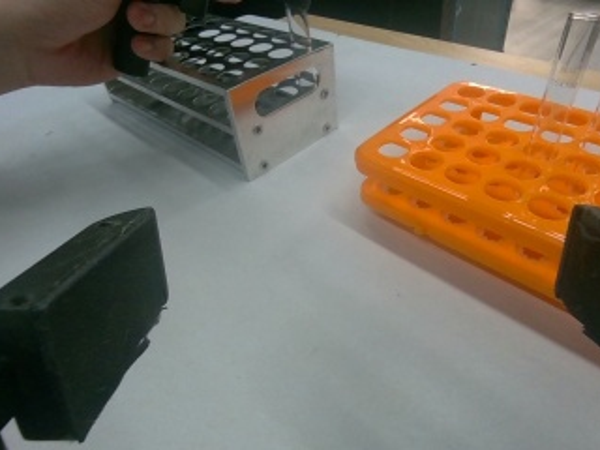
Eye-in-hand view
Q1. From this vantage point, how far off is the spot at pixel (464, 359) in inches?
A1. 7.2 inches.

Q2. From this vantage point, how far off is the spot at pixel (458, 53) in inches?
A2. 20.0 inches.

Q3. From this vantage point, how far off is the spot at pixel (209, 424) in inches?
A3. 7.0 inches.

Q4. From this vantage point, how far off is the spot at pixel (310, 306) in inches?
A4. 8.6 inches.

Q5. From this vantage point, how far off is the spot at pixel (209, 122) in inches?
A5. 12.2 inches.

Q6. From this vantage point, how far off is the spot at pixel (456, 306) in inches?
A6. 8.1 inches.

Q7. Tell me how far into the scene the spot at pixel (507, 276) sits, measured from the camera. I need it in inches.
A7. 8.0 inches.

